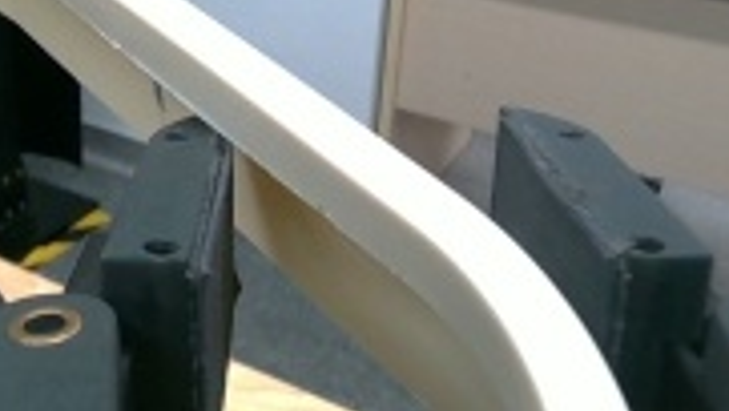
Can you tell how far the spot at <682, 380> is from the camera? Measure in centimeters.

7.3 cm

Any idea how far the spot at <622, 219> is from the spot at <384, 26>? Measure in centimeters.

154.4 cm

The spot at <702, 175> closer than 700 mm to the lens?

nope

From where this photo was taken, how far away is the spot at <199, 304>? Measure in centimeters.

6.9 cm

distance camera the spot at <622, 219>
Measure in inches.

3.0 in

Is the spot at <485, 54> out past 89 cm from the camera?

yep

